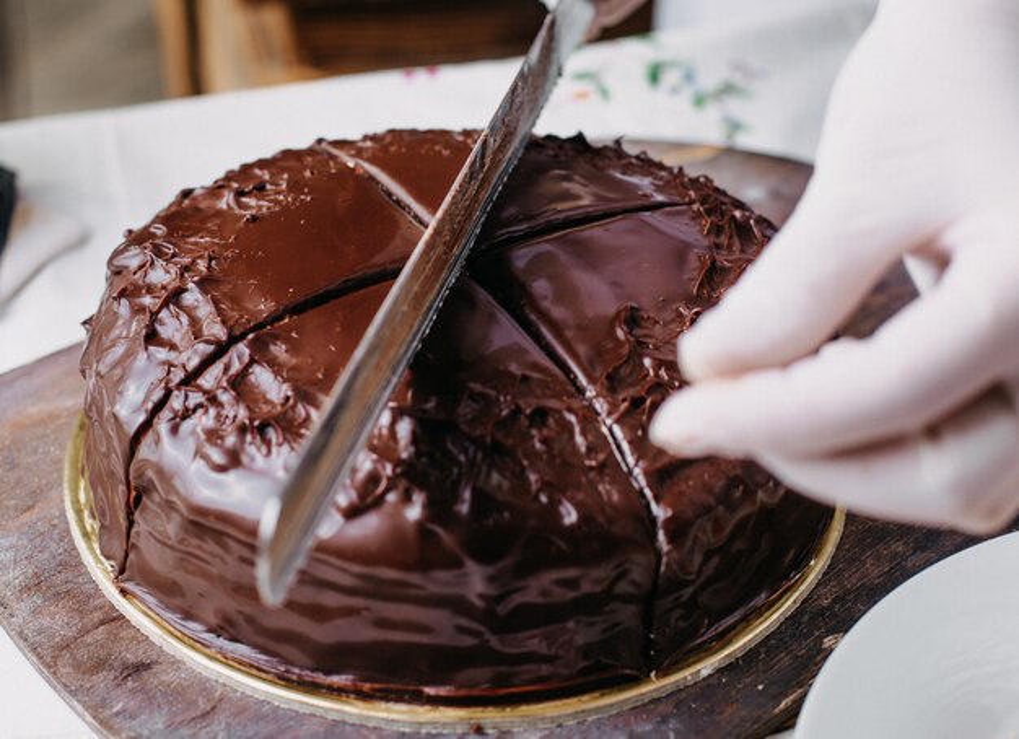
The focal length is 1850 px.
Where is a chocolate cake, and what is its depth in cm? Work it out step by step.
Location: (466, 438)
Edge pixels: (82, 367), (824, 510)
Span in pixels = √((824 - 82)² + (510 - 367)²) = 756 px
True span ≈ 23.7 cm
Distance from the camera = focal length · true span / span in pixels = 1850 · 23.7 / 756 = 58.0 cm
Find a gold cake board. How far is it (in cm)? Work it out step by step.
Location: (428, 712)
Edge pixels: (116, 607), (767, 634)
Span in pixels = √((767 - 116)² + (634 - 607)²) = 652 px
True span ≈ 20.3 cm
Distance from the camera = focal length · true span / span in pixels = 1850 · 20.3 / 652 = 57.6 cm
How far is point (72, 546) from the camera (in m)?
0.633
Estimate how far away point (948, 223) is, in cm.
48.9
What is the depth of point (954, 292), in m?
0.469
